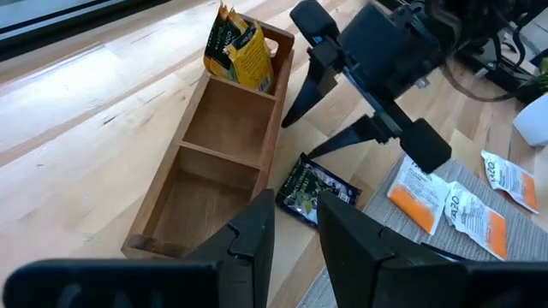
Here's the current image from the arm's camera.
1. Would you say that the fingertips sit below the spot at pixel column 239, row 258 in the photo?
No
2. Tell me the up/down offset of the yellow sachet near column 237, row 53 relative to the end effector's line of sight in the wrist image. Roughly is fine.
58 millimetres up
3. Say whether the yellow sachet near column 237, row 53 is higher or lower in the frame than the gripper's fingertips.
Higher
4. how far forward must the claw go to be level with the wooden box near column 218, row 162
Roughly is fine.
109 millimetres
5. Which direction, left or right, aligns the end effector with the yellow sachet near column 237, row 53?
Left
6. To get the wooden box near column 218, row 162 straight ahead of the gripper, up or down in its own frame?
Down
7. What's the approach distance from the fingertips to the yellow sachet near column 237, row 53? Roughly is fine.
174 millimetres
